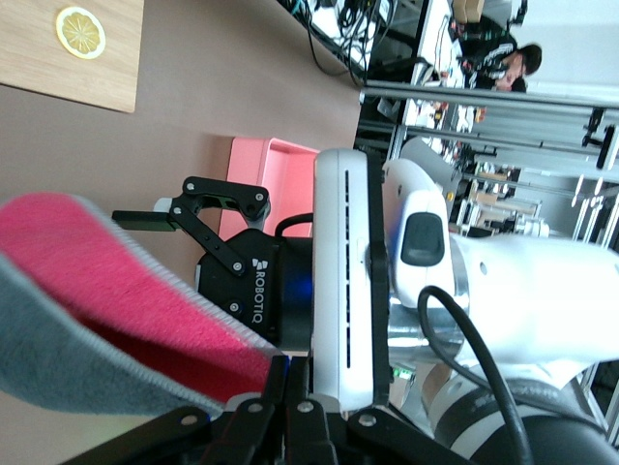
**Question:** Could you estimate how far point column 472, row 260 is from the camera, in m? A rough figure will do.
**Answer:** 0.22m.

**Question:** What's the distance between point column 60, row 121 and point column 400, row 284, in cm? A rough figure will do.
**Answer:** 52cm.

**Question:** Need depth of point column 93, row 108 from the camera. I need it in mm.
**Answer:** 530mm.

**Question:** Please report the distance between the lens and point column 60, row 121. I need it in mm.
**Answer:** 496mm.

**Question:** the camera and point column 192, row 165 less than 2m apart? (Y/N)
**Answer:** Y.

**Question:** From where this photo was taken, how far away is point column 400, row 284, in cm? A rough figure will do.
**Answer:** 19cm.

